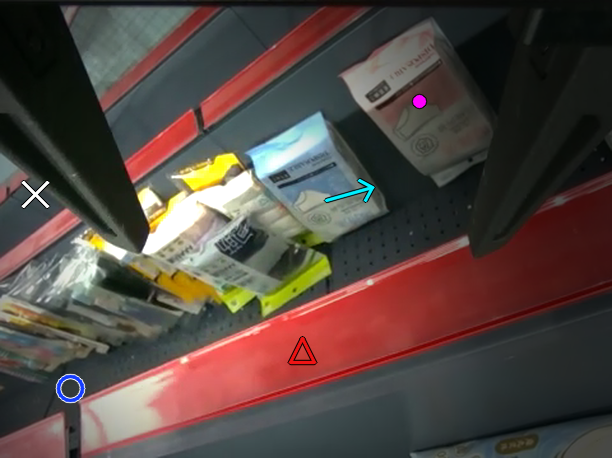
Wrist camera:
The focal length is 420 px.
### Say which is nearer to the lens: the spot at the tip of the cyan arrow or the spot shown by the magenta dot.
the spot shown by the magenta dot

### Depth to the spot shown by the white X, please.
about 114.8 cm

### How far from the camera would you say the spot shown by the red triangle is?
about 21.5 cm

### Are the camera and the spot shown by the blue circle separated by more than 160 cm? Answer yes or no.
no

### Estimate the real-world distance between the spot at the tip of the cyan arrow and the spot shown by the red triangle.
about 43.0 cm

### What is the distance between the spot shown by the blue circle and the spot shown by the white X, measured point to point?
about 50.6 cm

